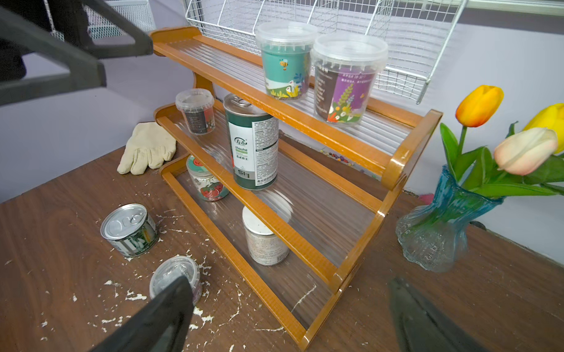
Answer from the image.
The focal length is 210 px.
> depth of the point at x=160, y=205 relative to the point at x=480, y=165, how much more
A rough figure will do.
Roughly 27 cm.
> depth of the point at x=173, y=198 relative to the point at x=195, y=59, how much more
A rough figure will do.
Roughly 18 cm.
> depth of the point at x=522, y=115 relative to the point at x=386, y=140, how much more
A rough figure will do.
Roughly 15 cm.
